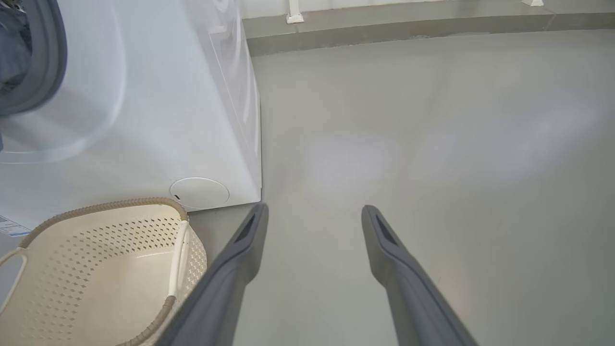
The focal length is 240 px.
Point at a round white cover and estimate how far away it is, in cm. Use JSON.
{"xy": [199, 192], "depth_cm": 42.3}
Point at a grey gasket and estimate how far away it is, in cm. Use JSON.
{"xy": [48, 63], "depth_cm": 24.2}
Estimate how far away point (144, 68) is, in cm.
24.8
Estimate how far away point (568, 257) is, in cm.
37.3
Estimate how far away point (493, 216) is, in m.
0.432
